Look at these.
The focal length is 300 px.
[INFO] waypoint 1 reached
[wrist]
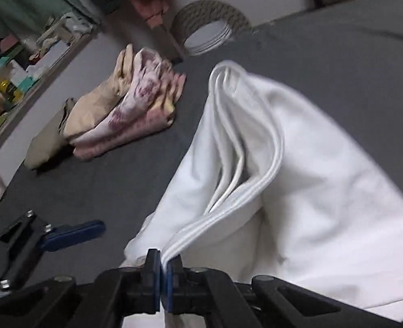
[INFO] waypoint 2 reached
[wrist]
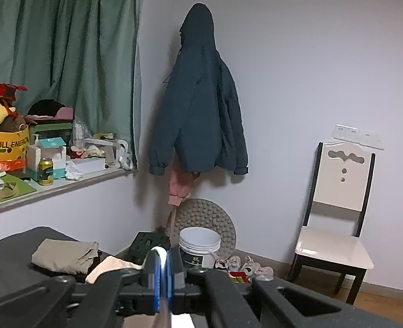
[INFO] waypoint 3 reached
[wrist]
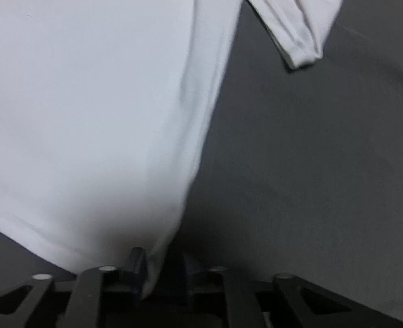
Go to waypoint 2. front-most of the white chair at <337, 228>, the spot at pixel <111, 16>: The spot at pixel <111, 16>.
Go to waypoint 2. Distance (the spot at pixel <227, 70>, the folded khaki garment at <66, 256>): 129 cm.
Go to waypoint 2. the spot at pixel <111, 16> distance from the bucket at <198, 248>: 137 cm.
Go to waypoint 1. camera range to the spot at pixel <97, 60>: 137 cm.
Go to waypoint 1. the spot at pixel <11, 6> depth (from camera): 120 cm.
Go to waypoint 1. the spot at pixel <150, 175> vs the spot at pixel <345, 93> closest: The spot at pixel <345, 93>.
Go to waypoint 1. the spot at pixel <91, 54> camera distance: 134 cm.
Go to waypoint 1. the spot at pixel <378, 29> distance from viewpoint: 40 cm.
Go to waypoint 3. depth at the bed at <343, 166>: 16 cm.
